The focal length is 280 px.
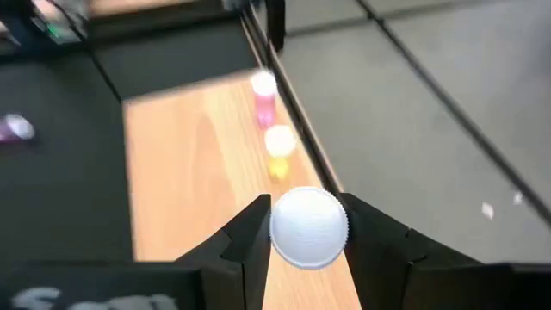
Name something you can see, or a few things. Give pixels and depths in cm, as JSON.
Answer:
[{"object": "white cap", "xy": [286, 228], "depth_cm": 8.9}]

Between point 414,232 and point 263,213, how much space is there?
42 millimetres

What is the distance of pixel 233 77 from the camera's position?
1.477ft

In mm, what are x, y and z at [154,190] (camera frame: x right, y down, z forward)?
(-131, 37, 299)

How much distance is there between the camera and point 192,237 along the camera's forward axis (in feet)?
0.897

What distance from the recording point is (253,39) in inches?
19.50

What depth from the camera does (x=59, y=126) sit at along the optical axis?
0.398 metres

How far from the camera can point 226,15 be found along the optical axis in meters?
0.525

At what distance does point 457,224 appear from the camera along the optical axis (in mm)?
1212

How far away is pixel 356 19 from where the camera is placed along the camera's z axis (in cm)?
203.6

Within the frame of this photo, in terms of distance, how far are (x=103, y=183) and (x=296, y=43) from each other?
1759 millimetres

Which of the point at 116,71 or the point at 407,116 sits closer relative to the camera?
the point at 116,71

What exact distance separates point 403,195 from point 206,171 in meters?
1.190

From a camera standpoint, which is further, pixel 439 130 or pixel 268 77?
pixel 439 130

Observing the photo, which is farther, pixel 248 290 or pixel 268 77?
pixel 268 77

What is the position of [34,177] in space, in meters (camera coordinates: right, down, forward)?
(-0.311, 0.027, 0.353)

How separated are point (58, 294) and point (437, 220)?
1.420m

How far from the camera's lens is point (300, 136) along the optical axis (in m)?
0.341
